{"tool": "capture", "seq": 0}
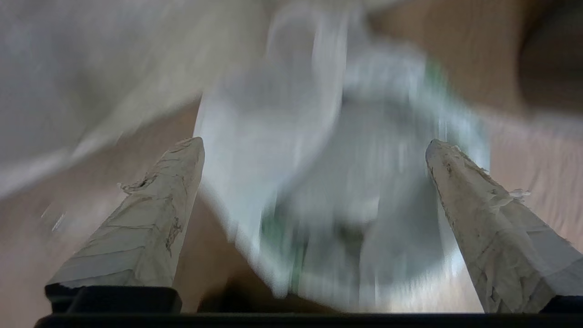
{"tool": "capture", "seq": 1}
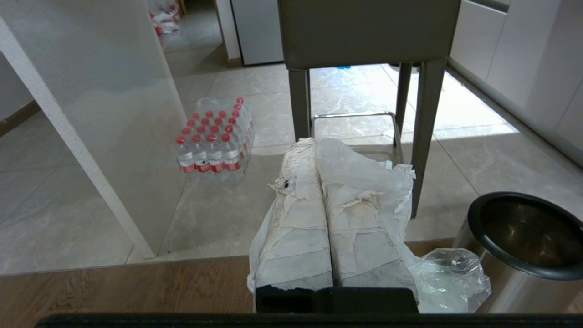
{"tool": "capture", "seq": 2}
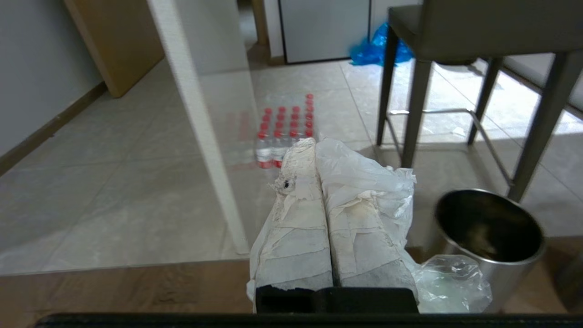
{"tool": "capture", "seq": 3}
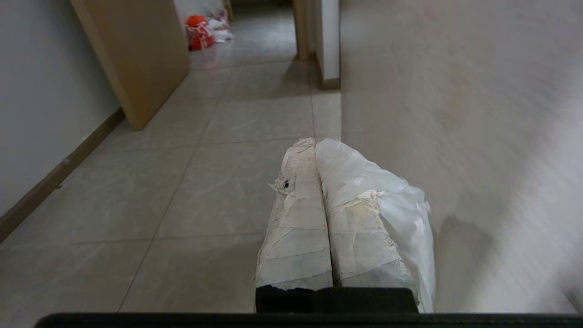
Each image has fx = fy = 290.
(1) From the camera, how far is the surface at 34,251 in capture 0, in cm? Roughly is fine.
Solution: 79
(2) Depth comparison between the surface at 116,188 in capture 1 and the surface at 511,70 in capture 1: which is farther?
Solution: surface at 511,70 in capture 1
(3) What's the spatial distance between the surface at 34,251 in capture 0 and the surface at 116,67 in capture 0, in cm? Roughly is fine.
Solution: 58
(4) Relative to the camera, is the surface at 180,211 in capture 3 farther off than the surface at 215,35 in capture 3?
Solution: Nope.
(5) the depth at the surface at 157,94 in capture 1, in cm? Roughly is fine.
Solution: 108
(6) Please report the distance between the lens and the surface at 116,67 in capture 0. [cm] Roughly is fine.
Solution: 59
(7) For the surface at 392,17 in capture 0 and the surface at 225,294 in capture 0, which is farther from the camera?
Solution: surface at 225,294 in capture 0
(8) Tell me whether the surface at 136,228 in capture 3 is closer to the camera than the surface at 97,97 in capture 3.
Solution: Yep.
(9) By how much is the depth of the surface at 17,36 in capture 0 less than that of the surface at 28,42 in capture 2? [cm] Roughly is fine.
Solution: 106
